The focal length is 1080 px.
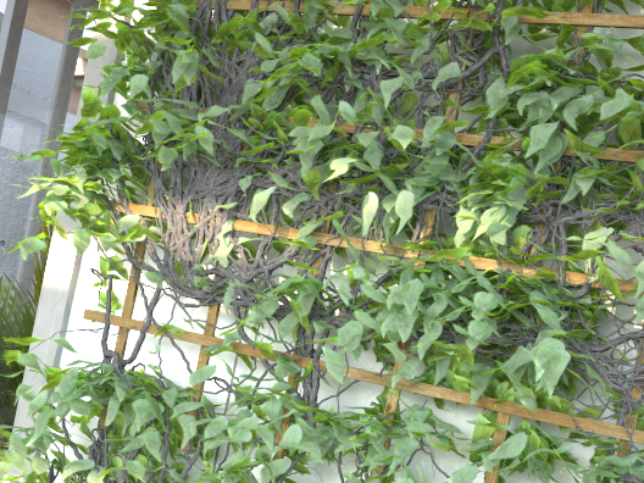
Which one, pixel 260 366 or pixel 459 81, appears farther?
pixel 260 366

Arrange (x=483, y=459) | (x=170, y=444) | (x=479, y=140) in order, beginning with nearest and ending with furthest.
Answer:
(x=483, y=459)
(x=479, y=140)
(x=170, y=444)

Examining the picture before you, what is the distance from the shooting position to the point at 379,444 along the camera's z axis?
5.93ft

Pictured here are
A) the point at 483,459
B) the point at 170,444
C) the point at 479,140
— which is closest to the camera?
the point at 483,459

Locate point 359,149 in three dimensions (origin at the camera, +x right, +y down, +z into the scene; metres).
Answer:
(0.07, -0.16, 1.93)

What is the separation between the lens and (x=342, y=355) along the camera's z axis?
2.06 meters

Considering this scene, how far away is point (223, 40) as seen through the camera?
6.88 feet

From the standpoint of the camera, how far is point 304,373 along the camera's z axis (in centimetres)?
191

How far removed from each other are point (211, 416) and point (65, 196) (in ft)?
1.84

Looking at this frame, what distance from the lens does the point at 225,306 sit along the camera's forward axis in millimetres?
2021

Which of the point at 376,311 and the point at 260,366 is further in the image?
the point at 260,366

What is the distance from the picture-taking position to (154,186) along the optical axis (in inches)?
84.6

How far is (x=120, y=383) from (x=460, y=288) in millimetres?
697

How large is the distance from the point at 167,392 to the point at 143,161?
479 mm

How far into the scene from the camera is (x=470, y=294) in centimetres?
178

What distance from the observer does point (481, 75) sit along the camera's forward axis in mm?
1883

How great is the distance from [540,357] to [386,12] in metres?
0.66

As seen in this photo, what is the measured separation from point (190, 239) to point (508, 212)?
0.64 m

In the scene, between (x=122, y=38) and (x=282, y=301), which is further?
(x=122, y=38)

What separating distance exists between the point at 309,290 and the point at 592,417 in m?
0.53

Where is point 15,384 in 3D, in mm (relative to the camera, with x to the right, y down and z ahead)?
(-702, 327, 2446)

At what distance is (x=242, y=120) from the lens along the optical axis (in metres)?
2.08

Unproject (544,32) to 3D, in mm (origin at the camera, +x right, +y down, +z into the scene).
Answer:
(400, -374, 1988)
